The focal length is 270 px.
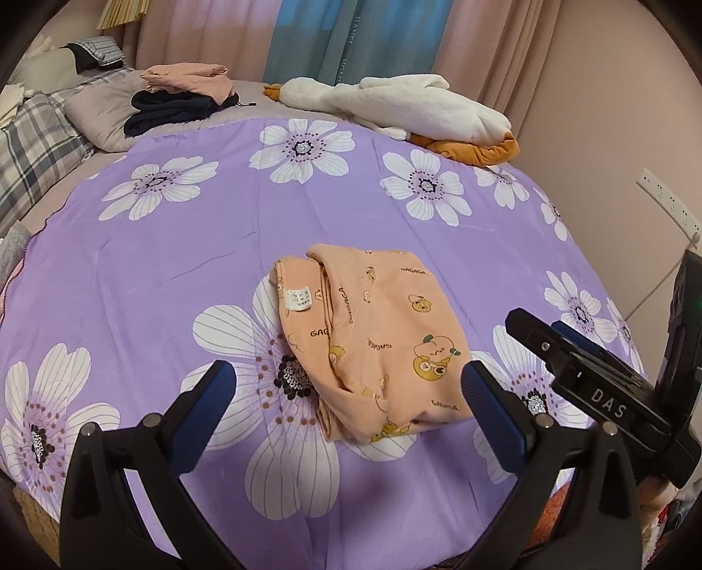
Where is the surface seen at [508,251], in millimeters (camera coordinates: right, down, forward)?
(331, -75, 499)

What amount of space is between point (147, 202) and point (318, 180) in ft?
1.058

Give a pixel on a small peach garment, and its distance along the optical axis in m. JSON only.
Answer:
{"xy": [373, 342], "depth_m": 0.228}

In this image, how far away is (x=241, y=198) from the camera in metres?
0.402

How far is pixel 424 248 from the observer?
41.9 cm

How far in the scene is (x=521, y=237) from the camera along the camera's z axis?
562 millimetres

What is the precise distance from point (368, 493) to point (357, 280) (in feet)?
0.628

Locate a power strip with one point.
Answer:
(667,202)

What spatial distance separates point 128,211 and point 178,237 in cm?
14.5

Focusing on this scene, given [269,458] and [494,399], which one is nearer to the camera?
[494,399]

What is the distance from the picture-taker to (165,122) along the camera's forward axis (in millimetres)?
469

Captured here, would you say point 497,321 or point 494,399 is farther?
point 497,321

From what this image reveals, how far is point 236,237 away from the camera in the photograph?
1.103 feet

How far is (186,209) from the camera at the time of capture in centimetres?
35.4

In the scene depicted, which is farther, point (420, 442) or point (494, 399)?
point (420, 442)

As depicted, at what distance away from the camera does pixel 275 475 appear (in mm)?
159

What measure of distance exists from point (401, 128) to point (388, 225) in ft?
1.346

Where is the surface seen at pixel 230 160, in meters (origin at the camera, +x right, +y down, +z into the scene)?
(-0.259, -0.268, 0.484)

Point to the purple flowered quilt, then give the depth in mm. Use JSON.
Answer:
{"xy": [176, 262], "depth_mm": 279}

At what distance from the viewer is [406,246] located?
0.408 m
